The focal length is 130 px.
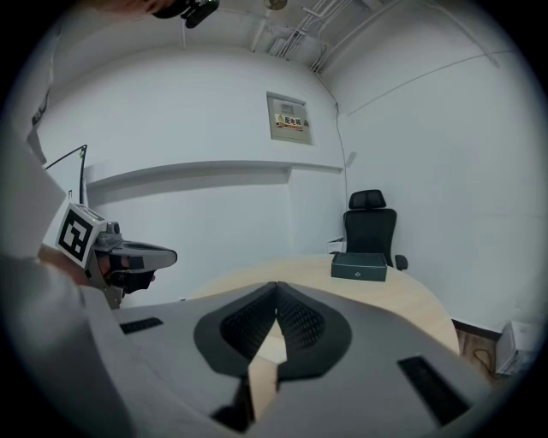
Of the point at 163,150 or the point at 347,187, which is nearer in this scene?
the point at 163,150

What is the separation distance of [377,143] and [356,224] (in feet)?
2.71

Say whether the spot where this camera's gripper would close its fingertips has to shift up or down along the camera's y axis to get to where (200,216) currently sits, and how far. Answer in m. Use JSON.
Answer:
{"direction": "up", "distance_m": 0.077}

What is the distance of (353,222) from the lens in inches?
46.66

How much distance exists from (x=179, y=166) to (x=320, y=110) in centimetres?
152.3

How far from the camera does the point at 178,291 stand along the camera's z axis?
2.834ft

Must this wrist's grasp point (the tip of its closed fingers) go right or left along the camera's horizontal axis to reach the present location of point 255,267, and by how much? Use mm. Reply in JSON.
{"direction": "left", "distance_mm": 120}

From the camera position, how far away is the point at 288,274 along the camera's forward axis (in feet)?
2.12

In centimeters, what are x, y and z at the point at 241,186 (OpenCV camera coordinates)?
(-29.3, -27.6, 104.2)

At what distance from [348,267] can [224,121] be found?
1242 millimetres

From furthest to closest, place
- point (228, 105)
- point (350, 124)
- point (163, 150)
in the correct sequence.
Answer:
point (350, 124), point (228, 105), point (163, 150)

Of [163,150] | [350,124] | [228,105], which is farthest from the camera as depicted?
[350,124]

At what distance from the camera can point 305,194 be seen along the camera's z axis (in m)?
1.17

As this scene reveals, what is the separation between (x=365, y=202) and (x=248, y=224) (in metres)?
1.10

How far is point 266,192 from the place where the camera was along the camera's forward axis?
1.13 meters

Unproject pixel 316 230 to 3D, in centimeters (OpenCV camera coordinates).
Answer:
(39.4, 10.5, 123.2)

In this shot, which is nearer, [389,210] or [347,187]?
[389,210]

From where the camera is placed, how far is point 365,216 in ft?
3.63

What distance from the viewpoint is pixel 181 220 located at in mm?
876

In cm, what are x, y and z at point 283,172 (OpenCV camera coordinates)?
(7.3, -45.2, 118.4)

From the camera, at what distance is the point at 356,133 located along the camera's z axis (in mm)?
1103

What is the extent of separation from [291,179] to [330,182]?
46.6 cm

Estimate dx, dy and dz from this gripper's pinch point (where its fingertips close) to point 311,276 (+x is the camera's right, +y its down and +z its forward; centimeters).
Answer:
(17.8, 22.5, 48.4)

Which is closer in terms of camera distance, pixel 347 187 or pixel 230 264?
pixel 230 264

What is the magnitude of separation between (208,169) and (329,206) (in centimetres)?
117.9

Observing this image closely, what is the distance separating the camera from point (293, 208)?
1.17 m

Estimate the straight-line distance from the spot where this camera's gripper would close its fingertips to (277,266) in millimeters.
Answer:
689
